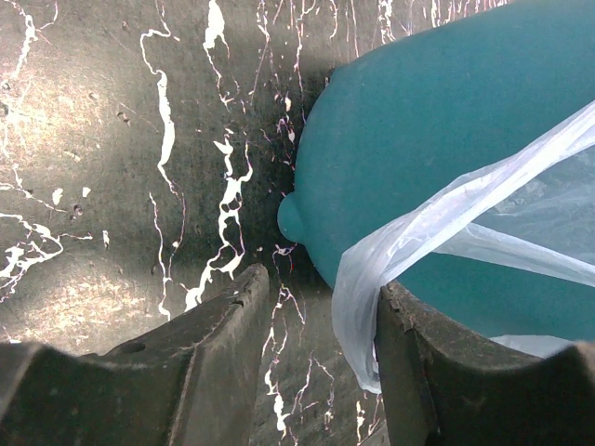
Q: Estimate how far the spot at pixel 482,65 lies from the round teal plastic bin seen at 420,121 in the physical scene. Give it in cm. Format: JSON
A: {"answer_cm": 3.6}
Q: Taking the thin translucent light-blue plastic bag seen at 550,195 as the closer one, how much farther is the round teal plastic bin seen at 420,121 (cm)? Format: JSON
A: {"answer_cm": 3.4}
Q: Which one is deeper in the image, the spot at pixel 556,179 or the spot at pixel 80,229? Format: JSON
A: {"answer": "spot at pixel 80,229"}
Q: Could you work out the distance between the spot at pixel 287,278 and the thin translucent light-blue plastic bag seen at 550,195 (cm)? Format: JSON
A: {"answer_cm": 18.1}
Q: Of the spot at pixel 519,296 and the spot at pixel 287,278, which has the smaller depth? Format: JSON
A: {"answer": "spot at pixel 519,296"}
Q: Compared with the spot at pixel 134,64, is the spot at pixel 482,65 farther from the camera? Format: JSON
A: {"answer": false}
